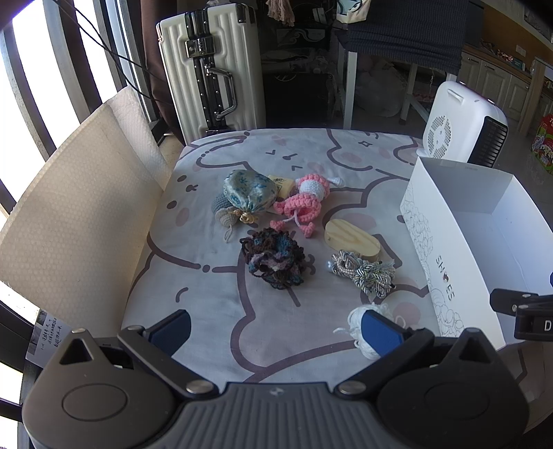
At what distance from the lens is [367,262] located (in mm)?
335

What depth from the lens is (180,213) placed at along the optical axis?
47.5cm

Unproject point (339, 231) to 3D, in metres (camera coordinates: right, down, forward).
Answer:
(0.098, -0.030, 0.385)

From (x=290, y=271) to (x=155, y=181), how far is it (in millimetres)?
419

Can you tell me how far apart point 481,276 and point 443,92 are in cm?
48.5

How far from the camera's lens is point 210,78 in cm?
53.5

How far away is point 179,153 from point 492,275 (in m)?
0.877

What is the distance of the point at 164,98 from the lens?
0.601 meters

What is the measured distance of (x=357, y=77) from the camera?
1000 mm

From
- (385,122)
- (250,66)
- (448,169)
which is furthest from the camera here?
(385,122)

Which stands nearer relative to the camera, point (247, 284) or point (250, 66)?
point (247, 284)

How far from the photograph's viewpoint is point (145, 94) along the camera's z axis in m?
0.596

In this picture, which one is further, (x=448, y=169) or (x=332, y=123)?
(x=332, y=123)

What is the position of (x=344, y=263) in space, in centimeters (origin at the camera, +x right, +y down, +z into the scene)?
(9.3, 1.7, 33.9)

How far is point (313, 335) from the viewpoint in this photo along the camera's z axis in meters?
0.314

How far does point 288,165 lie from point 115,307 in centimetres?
44.1

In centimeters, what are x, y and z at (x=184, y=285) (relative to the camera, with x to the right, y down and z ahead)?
(-13.8, 5.3, 37.4)

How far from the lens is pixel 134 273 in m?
0.423

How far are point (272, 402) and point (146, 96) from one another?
2.727 ft

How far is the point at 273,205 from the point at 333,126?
762 mm

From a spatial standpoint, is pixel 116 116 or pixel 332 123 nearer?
pixel 116 116

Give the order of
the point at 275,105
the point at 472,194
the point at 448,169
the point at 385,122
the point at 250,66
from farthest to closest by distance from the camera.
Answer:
the point at 385,122
the point at 275,105
the point at 250,66
the point at 472,194
the point at 448,169

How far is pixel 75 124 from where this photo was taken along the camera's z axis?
1.188 feet
